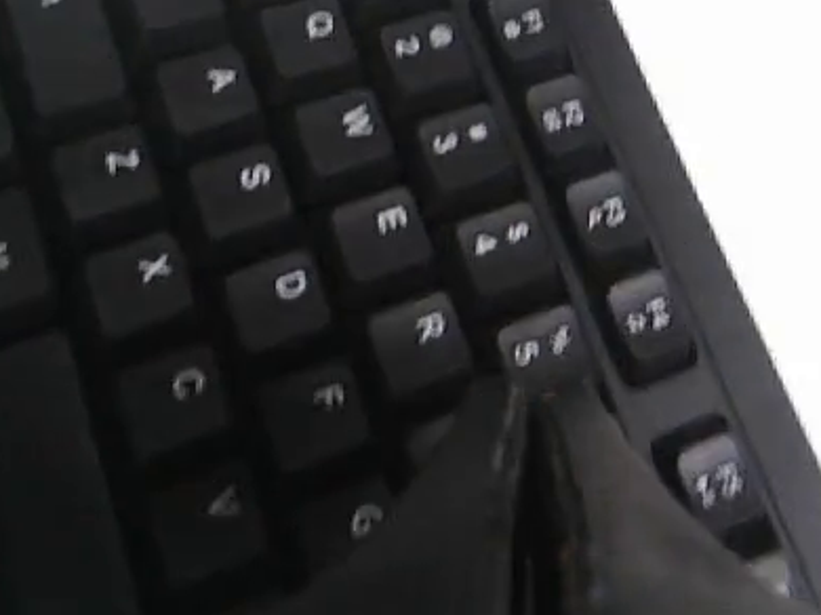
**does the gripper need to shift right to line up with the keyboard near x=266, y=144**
no

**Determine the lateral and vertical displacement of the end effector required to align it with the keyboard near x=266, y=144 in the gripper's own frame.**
left: 0.043 m / up: 0.024 m

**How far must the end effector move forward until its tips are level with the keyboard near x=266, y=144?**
0.067 m

